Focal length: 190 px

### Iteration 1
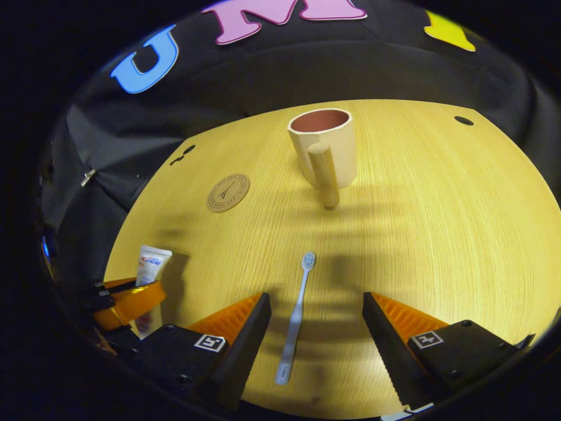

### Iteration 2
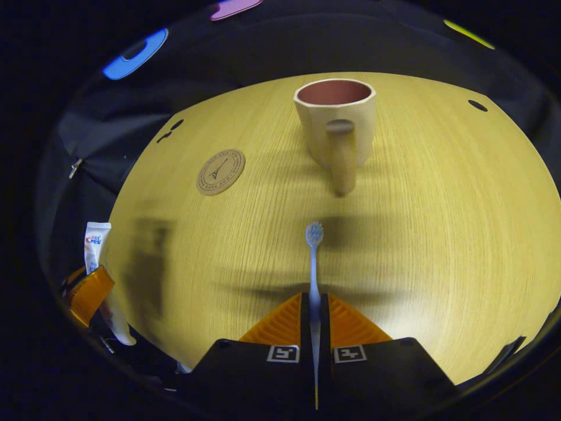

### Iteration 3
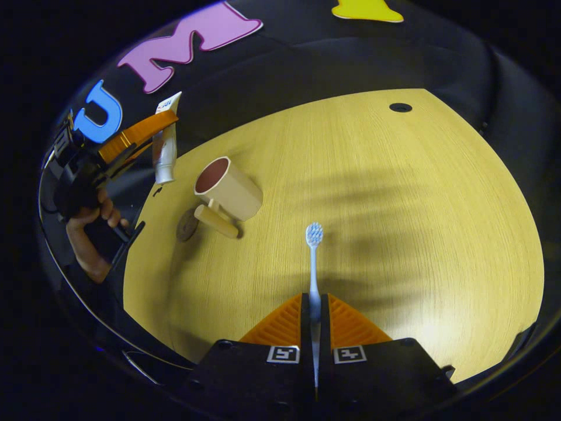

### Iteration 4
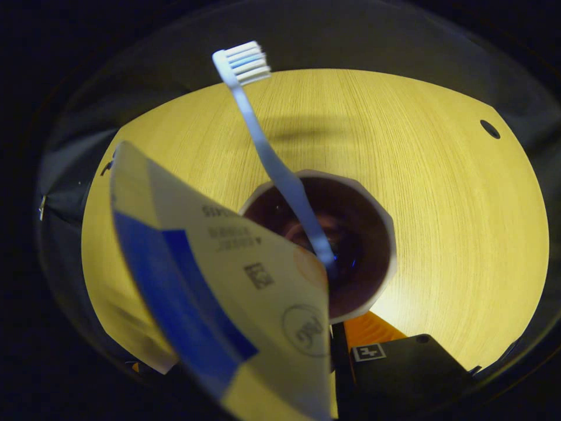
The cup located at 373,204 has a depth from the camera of 3.3in.
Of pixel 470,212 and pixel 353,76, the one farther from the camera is pixel 353,76.
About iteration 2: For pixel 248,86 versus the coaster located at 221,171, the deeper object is pixel 248,86.
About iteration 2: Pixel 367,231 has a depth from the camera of 6.9in.
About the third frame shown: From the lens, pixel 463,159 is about 7.6in away.
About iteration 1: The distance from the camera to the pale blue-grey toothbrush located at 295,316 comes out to 6.5in.
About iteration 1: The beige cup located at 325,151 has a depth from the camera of 6.0in.
